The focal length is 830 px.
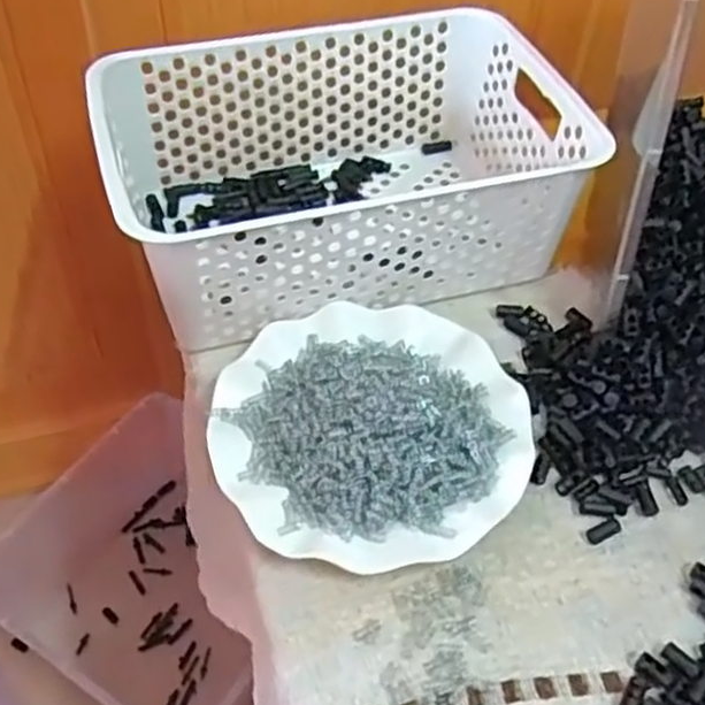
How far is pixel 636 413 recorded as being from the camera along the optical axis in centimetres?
49.9

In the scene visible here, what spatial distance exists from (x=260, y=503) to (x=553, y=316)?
250 millimetres

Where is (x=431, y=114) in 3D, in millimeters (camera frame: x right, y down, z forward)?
(64, -193, 673)

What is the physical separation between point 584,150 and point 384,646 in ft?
1.088

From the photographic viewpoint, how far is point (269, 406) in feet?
1.606

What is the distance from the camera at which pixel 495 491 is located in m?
0.458

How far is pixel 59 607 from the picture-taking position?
926 mm

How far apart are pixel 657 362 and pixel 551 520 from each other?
11.8cm

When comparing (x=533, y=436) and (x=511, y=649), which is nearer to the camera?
(x=511, y=649)

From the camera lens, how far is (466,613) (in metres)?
0.431

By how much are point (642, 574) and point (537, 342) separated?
16.2 centimetres

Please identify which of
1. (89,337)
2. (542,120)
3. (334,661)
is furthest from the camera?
(89,337)

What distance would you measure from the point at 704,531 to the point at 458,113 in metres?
0.374

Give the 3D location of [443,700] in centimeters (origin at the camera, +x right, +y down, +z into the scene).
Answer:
(4.4, 16.8, 40.1)

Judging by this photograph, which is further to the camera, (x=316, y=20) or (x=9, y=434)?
(x=9, y=434)

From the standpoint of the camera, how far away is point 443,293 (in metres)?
0.570

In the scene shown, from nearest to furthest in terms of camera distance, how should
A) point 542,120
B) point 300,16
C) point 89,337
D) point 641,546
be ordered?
point 641,546 → point 542,120 → point 300,16 → point 89,337

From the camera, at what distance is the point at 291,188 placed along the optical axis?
0.644 meters

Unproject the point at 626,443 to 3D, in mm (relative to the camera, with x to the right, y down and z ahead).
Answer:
(162, 54, 492)

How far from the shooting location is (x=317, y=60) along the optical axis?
24.15 inches

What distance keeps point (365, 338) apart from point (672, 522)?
21.2cm

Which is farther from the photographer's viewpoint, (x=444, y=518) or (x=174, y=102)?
(x=174, y=102)

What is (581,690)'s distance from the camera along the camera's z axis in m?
0.410
